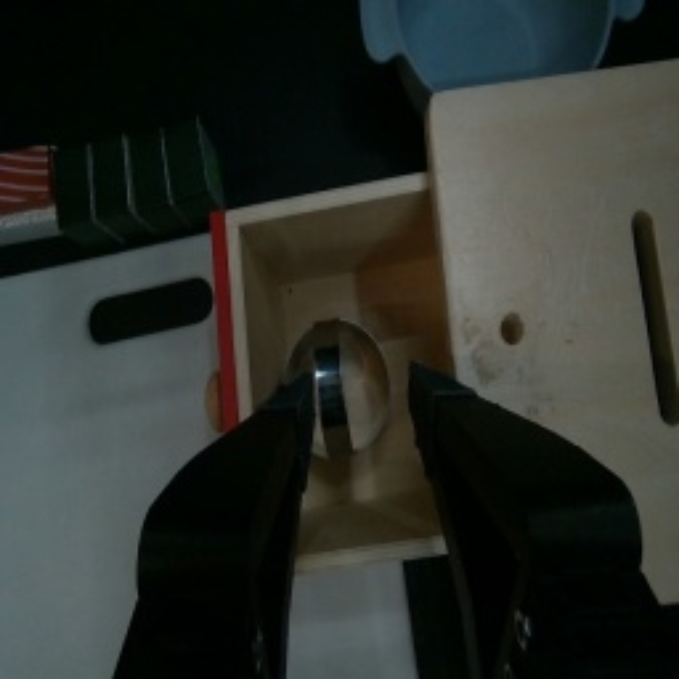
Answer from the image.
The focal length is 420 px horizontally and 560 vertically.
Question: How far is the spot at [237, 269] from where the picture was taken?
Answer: 18.5 cm

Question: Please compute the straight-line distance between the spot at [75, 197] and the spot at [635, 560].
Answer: 30.1 cm

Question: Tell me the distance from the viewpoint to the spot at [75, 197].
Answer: 25.8 cm

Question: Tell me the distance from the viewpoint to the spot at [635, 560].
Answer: 7.2 cm

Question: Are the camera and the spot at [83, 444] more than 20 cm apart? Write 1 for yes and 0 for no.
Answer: 1

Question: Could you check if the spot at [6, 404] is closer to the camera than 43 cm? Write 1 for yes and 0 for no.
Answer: 1

